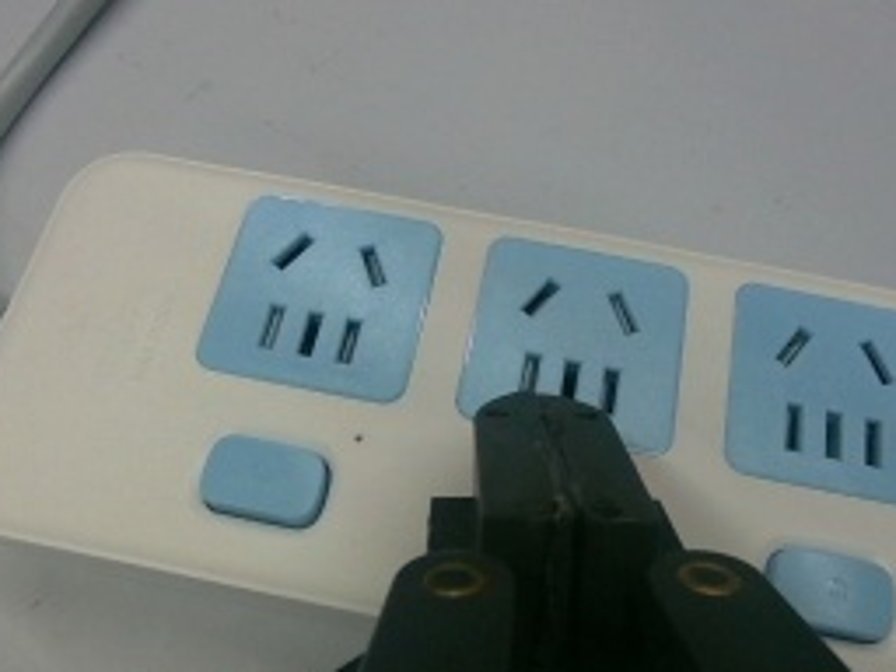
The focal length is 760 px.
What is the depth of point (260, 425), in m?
0.117
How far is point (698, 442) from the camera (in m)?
0.118
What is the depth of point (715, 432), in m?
0.118
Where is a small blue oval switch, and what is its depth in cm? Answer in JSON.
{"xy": [264, 477], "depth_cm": 11.2}
